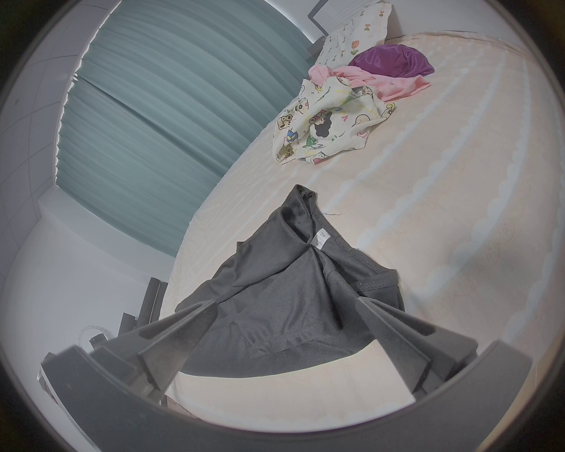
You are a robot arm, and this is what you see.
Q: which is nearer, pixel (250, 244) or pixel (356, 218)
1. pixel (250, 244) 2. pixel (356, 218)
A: 2.
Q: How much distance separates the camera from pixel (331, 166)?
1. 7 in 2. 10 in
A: 2.
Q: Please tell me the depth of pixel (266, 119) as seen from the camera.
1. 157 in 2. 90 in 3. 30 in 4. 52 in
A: 4.
